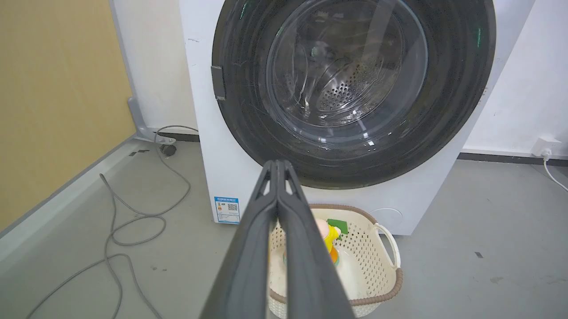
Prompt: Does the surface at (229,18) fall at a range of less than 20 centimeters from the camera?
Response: no

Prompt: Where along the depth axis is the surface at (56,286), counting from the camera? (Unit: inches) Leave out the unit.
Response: 20.9

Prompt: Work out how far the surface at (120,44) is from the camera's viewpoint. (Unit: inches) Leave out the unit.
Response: 35.6

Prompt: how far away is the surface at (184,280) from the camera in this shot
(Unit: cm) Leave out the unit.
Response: 56.8

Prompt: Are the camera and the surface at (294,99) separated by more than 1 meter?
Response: no

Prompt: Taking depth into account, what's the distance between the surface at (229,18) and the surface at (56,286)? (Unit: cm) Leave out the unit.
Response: 78.5

